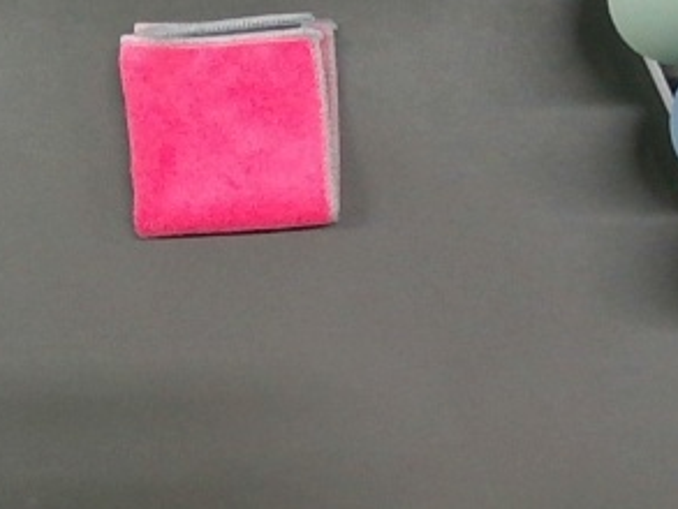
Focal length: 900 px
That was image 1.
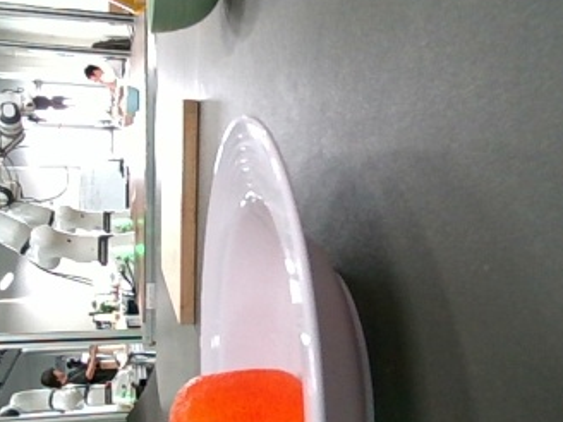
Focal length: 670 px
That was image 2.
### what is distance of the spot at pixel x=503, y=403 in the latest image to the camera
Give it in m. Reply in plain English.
From the look of it, the spot at pixel x=503, y=403 in the latest image is 0.137 m from the camera.

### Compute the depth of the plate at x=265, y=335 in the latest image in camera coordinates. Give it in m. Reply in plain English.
The plate at x=265, y=335 in the latest image lies at roughly 0.300 m from the camera.

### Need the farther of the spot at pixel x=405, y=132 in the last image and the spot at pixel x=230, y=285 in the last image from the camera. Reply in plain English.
Of the spot at pixel x=405, y=132 in the last image and the spot at pixel x=230, y=285 in the last image, the one with the larger depth is the spot at pixel x=230, y=285 in the last image.

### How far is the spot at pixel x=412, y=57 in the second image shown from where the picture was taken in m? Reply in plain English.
The depth of the spot at pixel x=412, y=57 in the second image shown is 0.187 m.

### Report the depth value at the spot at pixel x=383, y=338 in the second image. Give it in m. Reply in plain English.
The image puts the spot at pixel x=383, y=338 in the second image at a depth of 0.201 m.

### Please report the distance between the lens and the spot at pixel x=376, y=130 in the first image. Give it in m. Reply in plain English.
The distance from the camera to the spot at pixel x=376, y=130 in the first image is 0.544 m.

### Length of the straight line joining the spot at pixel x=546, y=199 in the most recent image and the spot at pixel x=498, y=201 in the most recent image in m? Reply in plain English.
The vector from the spot at pixel x=546, y=199 in the most recent image to the spot at pixel x=498, y=201 in the most recent image has a length of 0.017 m.

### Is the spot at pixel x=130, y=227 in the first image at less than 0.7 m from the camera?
Yes

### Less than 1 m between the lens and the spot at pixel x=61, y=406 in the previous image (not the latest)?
Yes

